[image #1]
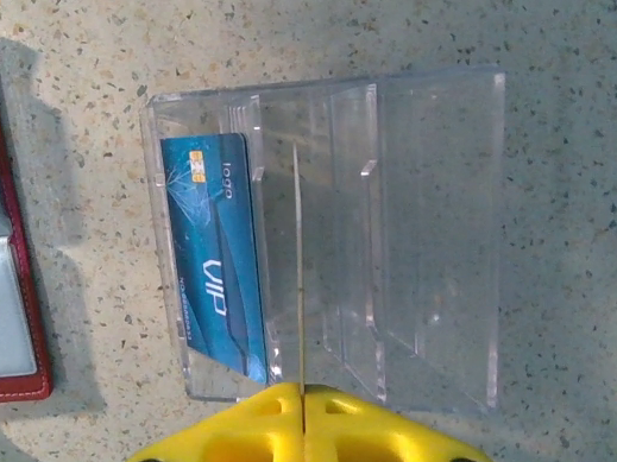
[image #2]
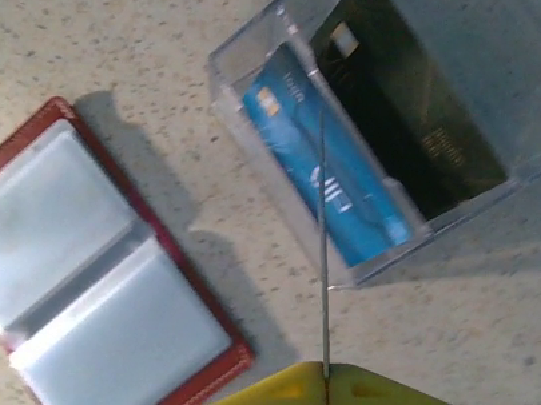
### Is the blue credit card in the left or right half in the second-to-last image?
left

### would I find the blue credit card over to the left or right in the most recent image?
right

